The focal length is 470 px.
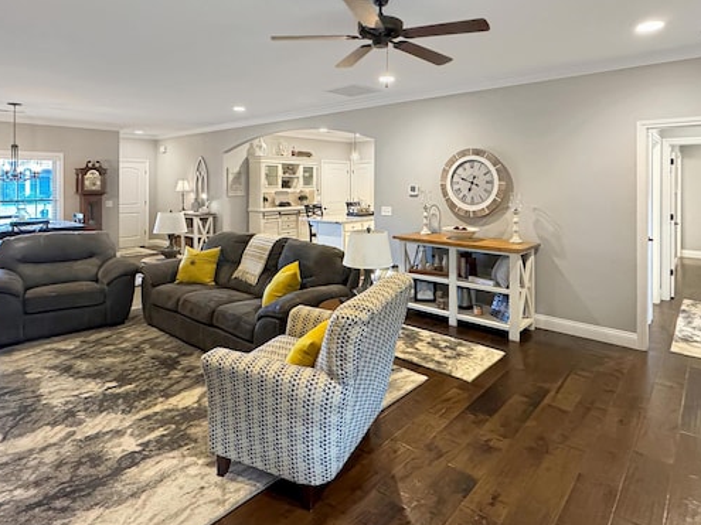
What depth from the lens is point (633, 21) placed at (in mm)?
3341

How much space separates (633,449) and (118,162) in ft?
31.3

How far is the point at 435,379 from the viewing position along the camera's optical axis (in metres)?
3.69

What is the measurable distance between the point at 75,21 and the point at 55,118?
5.41m

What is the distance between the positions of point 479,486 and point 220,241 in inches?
155

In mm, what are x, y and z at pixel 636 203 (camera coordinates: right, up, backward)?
(2664, 552, -4291)

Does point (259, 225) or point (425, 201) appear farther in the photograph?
point (259, 225)

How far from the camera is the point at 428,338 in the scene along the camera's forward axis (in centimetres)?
472

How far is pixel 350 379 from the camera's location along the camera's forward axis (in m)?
2.18

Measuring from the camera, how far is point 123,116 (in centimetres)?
791

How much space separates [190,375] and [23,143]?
266 inches

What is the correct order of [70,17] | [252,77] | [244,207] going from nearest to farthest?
[70,17] < [252,77] < [244,207]

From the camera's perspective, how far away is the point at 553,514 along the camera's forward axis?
212 centimetres

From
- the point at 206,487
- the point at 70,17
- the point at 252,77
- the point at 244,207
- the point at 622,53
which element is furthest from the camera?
the point at 244,207

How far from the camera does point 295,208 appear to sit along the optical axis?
10.4m

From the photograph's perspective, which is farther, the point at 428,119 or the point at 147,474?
the point at 428,119

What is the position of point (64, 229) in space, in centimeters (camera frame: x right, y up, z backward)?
(-406, 46, -684)

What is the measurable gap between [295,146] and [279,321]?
8029 mm

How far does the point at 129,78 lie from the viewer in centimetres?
521

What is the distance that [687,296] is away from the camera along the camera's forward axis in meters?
6.43

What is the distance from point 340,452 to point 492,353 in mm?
2459

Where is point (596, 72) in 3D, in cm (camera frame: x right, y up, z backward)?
(237, 182, -445)
